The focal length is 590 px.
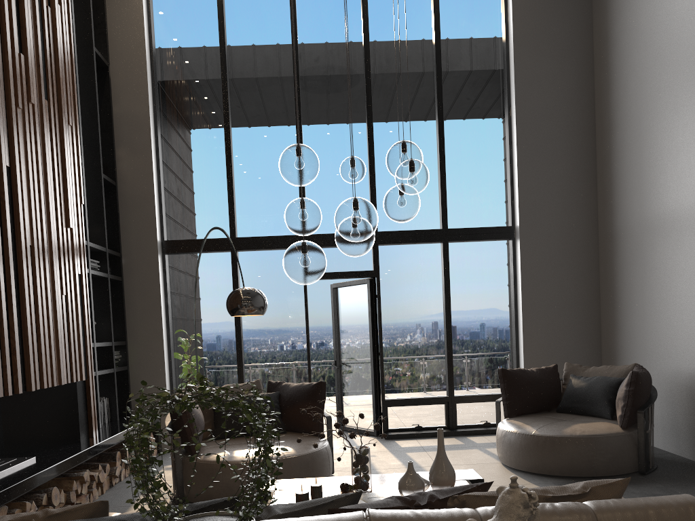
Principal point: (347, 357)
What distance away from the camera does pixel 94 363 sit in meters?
6.01

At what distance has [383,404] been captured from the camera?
7.30m

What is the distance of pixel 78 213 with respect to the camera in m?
5.37

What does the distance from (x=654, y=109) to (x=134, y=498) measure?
6.07 metres

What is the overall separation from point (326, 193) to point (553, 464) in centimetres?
417

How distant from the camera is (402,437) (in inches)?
283

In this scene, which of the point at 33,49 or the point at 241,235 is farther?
the point at 241,235

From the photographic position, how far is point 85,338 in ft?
17.8

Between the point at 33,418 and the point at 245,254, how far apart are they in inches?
126

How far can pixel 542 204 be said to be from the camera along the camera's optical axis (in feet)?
23.2

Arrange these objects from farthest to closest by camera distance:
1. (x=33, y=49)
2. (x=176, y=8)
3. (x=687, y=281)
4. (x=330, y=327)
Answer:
(x=330, y=327)
(x=176, y=8)
(x=687, y=281)
(x=33, y=49)

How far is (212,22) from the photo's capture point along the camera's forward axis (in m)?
7.13

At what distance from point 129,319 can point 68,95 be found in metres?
2.56

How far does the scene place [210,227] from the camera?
724 centimetres

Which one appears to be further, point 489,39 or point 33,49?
point 489,39

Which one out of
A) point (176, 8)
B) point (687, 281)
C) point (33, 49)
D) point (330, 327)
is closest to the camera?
point (33, 49)

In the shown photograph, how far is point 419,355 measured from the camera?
7.39 metres

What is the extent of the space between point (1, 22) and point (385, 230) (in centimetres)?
433

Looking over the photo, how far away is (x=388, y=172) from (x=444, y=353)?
2322mm

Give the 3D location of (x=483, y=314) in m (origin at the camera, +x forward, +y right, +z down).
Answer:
(7.39, 1.69, -0.53)

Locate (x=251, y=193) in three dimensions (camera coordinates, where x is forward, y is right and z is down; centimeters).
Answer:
(723, -117, -199)

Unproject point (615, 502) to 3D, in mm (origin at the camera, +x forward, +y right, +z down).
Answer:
(1737, 783, 425)

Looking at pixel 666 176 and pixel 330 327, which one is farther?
pixel 330 327
